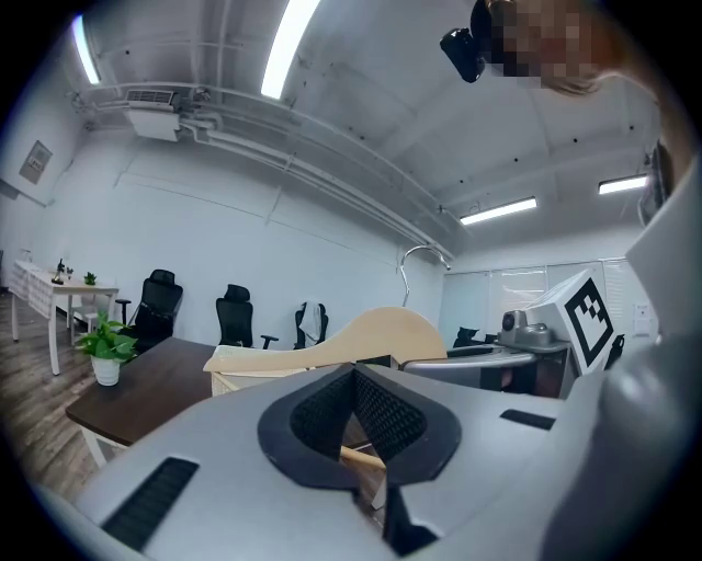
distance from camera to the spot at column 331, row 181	2.00 m
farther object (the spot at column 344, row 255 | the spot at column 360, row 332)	the spot at column 344, row 255
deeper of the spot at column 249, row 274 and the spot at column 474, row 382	the spot at column 249, row 274
